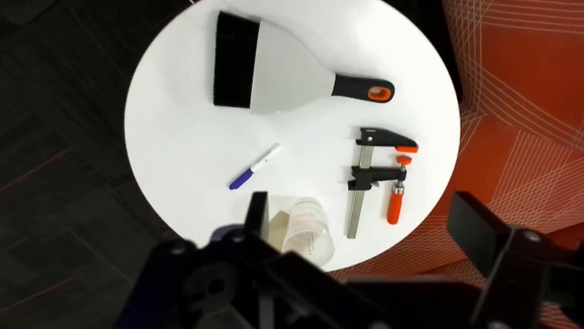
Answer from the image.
**What is the depth value of the spot at pixel (x=61, y=61) in inches? Answer in JSON.**
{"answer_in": 49.4}

**Estimate the distance between the camera and the spot at pixel (x=91, y=245). In inches, please. Answer in JSON.**
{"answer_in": 68.4}

**What's the depth of the spot at pixel (x=546, y=92) in this frame in inches? Answer in JSON.**
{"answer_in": 33.6}

